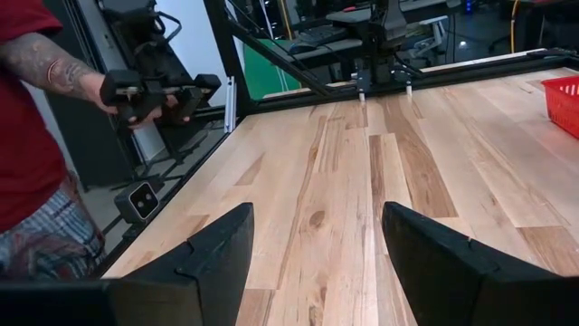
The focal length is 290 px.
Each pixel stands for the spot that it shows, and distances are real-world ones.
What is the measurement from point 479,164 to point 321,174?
210 mm

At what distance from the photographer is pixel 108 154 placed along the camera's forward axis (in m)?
2.568

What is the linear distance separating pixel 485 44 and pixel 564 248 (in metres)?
4.477

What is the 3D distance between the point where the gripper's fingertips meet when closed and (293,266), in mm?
207

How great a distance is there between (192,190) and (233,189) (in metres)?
0.081

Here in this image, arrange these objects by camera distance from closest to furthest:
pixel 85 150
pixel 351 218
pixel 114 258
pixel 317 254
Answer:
pixel 317 254 < pixel 351 218 < pixel 114 258 < pixel 85 150

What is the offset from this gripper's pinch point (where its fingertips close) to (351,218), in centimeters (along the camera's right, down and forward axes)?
(5.5, 4.4, 23.4)

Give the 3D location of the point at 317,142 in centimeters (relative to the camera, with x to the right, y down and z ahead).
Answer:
(4.2, -4.0, 54.7)

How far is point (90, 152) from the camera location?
2.559 meters

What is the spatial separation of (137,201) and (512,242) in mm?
453

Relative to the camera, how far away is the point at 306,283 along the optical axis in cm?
27.7

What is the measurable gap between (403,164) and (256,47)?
456 millimetres

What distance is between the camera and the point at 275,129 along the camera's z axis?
2.155 feet

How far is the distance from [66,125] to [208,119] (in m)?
2.340

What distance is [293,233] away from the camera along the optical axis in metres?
0.343

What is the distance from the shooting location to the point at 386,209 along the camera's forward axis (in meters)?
0.105

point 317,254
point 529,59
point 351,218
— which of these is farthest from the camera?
point 529,59

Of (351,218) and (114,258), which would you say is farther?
(114,258)

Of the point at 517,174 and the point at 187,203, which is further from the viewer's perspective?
the point at 187,203

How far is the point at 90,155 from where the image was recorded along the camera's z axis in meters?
2.572

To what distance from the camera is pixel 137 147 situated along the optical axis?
8.842ft

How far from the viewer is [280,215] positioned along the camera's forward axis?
380 millimetres

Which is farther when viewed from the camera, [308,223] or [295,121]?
[295,121]

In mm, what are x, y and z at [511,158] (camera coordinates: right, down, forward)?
(279, -7, 377)

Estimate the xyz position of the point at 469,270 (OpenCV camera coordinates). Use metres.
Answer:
(0.037, 0.022, 0.062)

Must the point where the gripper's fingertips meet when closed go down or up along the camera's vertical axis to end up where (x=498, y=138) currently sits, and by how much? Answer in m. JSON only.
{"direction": "up", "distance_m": 0.057}

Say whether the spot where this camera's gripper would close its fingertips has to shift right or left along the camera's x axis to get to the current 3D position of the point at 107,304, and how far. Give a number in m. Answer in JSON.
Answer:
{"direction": "left", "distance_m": 0.034}
